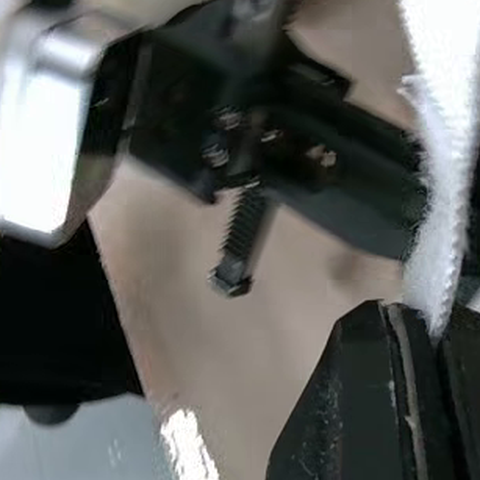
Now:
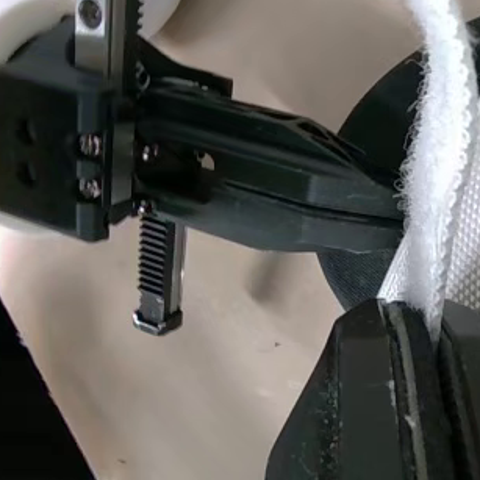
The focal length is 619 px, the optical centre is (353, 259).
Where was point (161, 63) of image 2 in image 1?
[295, 52]
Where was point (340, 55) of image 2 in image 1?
hidden
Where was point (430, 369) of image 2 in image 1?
on the gripper
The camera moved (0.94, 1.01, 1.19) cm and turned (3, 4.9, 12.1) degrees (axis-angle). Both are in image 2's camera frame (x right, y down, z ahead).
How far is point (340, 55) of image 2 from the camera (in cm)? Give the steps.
Same point in image 1: hidden, so can't triangulate
Depth: about 20.0 cm
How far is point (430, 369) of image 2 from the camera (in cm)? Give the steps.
Same point in image 1: it moves with the camera, so can't triangulate
Depth: about 7.4 cm
